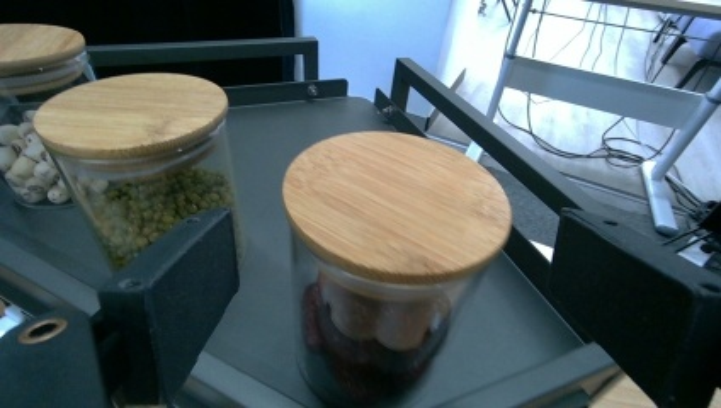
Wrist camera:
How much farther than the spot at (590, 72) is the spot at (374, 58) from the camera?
about 0.22 meters

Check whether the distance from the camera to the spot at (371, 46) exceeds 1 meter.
yep

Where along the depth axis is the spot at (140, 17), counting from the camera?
about 1.23 meters

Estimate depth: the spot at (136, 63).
about 0.29 meters

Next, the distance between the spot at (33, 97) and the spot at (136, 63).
about 0.12 meters

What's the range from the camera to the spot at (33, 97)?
about 0.18 meters

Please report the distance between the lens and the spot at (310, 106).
about 0.34 meters

